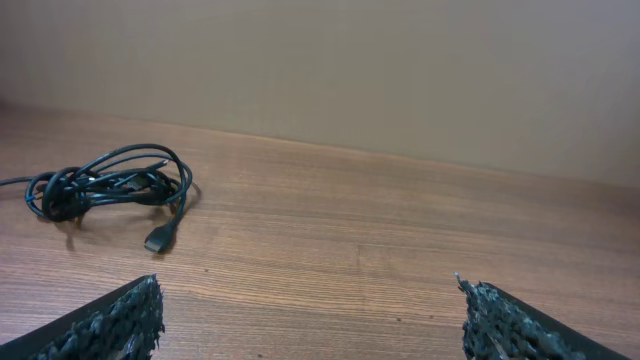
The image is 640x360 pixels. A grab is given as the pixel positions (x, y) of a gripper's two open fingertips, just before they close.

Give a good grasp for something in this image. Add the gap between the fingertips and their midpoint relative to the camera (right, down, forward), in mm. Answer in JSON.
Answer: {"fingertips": [[146, 232], [183, 239]], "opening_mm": 41, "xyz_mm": [-166, 58, 345]}

